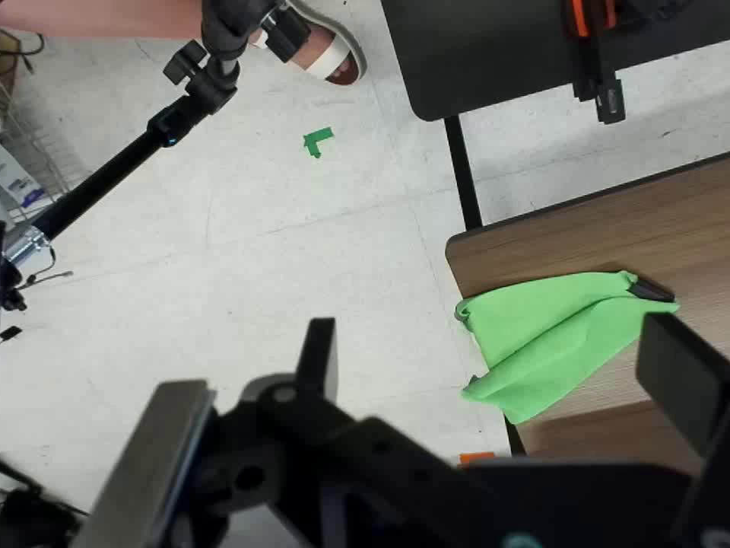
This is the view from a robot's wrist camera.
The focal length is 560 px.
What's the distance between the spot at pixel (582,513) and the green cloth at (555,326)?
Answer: Approx. 63.1 cm.
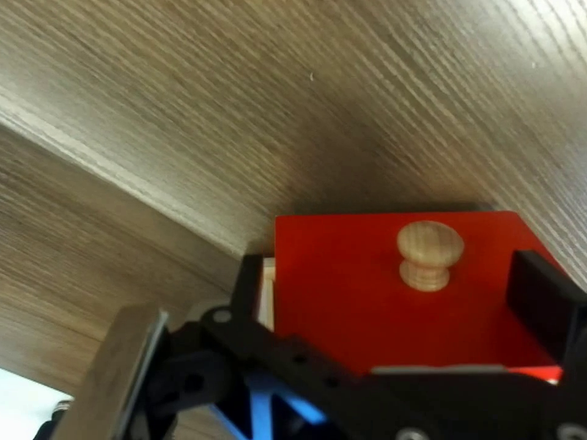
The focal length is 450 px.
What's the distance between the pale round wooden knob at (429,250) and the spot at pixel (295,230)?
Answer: Approx. 6.2 cm.
